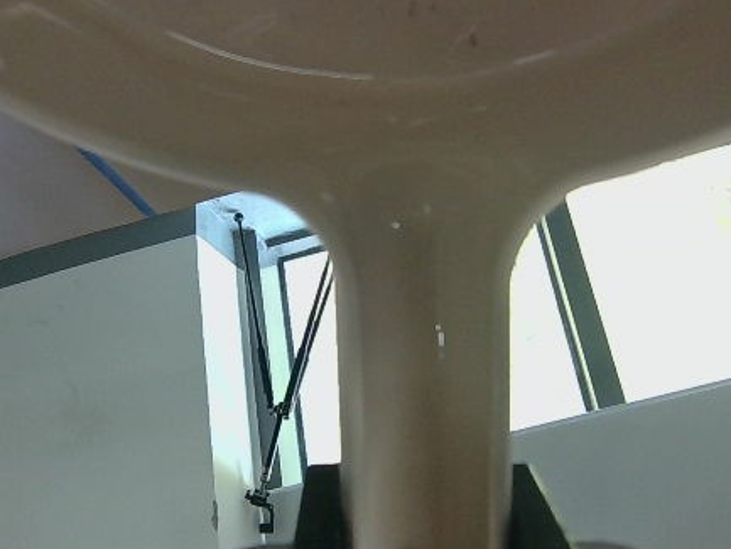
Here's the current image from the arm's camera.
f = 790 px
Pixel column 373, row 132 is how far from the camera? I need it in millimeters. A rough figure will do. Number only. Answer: 168
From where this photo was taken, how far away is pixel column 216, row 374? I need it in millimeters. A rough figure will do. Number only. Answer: 1858
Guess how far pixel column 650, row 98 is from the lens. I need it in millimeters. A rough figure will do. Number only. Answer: 167
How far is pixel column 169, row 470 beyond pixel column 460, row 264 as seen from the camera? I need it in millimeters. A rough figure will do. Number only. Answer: 1615
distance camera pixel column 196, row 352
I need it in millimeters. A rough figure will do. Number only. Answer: 1845
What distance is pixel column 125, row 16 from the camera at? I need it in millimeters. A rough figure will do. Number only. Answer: 185
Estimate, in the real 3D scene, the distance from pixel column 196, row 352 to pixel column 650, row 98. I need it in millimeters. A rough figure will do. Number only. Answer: 1752
